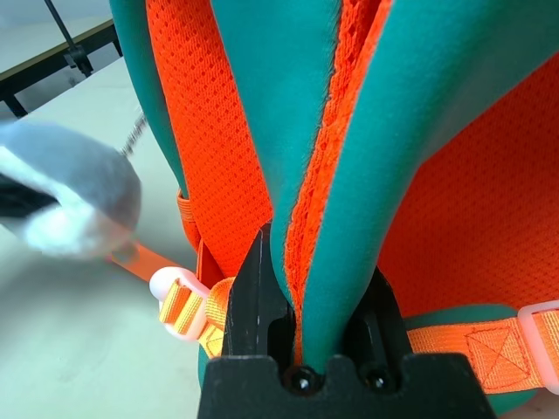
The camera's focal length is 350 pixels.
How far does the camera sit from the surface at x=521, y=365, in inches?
4.9

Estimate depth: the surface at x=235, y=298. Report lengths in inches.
3.3

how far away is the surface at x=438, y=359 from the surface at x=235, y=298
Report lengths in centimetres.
4.6

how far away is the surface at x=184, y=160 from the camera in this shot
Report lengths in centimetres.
14.4

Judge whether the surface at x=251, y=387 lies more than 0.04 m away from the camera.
yes

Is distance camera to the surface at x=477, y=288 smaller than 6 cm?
no

